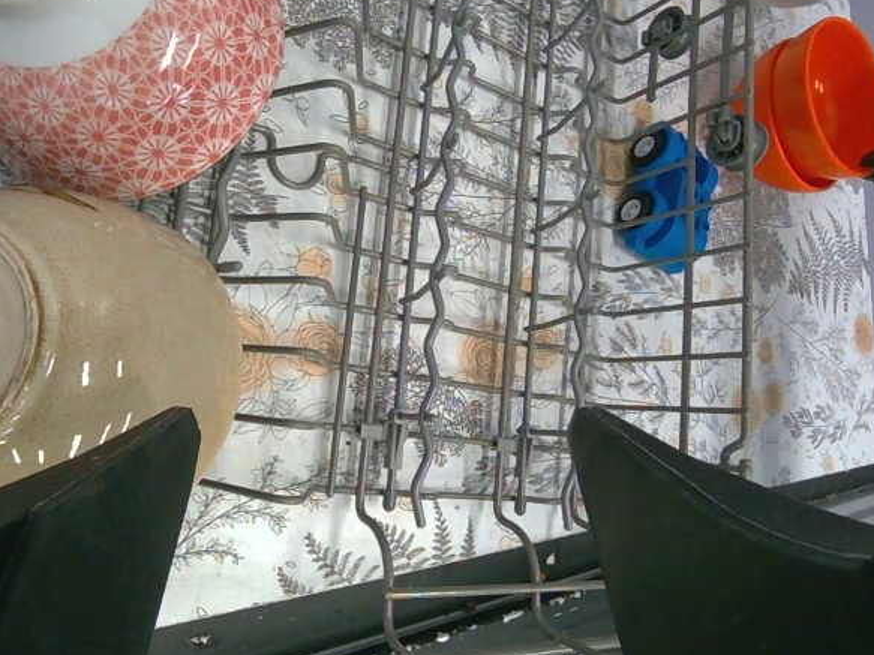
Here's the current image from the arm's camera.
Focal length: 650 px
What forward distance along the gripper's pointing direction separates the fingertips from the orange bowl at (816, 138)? 28.9 cm.
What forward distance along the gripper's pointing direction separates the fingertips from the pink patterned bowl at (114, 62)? Still 9.6 cm.
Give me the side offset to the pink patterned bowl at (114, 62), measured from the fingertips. Approximately 7.9 cm to the left.
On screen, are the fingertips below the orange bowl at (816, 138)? Yes.
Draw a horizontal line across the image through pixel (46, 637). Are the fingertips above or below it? In the image, the fingertips are above pixel (46, 637).
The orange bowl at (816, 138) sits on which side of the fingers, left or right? right
